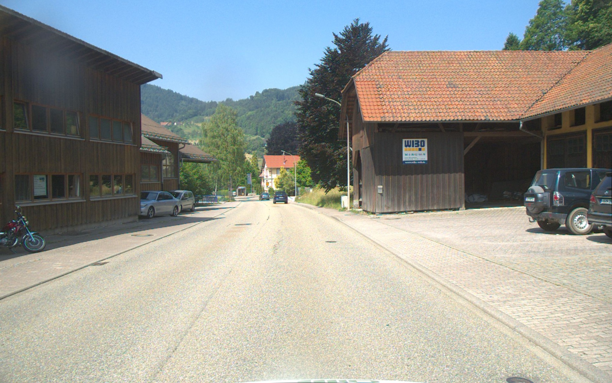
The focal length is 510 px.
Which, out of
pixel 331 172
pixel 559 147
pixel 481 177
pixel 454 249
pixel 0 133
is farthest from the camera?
pixel 331 172

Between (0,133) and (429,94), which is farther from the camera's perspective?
(429,94)

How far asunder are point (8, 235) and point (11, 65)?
5.87m

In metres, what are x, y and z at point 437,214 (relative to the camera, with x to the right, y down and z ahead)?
(6.15, 1.23, 24.97)

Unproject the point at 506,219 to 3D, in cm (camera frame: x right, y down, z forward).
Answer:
(794, 119, 2084)

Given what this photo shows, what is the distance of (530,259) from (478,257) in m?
1.01

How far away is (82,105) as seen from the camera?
21.2 meters

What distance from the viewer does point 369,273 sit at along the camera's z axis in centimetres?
950

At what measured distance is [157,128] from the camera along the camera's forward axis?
41468 millimetres

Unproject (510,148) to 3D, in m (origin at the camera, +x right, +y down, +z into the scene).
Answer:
(13.80, -2.64, 35.62)

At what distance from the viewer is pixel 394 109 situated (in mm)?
26052

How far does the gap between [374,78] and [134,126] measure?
12.9 metres

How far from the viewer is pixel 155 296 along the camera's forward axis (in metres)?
7.68

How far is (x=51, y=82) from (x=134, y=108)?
20.8 ft

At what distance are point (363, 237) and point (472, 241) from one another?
12.5 feet

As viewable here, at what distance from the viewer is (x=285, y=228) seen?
20572 millimetres

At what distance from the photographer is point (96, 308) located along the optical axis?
691cm

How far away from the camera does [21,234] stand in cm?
1489

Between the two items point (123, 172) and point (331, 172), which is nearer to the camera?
point (123, 172)

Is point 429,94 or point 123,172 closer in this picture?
point 123,172

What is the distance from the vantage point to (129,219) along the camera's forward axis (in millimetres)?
25204

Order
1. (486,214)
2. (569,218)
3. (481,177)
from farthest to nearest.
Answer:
(481,177)
(486,214)
(569,218)

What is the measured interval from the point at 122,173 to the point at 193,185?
140 feet
